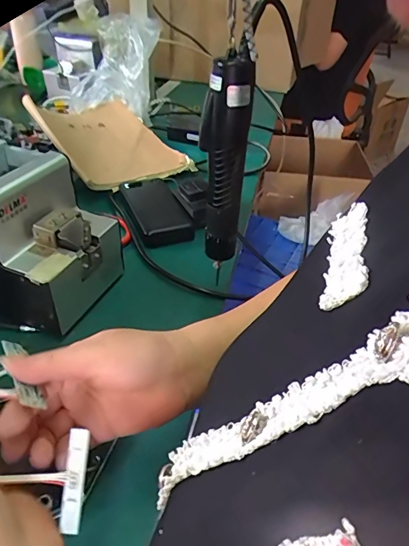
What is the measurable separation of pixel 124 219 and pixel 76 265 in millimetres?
201

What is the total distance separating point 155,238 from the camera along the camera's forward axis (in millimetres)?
574

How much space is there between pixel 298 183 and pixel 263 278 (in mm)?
618

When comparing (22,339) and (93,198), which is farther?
(93,198)

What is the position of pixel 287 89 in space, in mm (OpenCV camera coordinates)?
(252, -556, 1275)

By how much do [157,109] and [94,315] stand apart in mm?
700

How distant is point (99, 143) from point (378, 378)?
33.73 inches

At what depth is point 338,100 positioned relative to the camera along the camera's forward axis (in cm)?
191.9

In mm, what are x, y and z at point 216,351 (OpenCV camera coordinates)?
(9, 57, 308)

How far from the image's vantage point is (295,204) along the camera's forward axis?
1685 millimetres

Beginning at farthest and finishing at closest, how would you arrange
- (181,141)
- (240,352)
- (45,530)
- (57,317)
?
(181,141), (57,317), (240,352), (45,530)

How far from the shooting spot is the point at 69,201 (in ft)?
1.572

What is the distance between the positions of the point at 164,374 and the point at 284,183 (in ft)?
4.759

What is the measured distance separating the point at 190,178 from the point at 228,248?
33.6 centimetres

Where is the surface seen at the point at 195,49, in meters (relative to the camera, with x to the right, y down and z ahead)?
(-0.030, -0.768, 1.447)

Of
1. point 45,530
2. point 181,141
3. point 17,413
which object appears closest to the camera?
point 45,530

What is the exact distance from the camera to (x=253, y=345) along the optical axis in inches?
11.43

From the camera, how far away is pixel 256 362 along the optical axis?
0.288 meters

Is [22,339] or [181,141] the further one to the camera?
[181,141]

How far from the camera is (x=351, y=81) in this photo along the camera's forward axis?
77.20 inches

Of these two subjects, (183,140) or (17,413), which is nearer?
(17,413)

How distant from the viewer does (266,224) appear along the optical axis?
4.619 ft

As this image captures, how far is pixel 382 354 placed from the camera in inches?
5.87
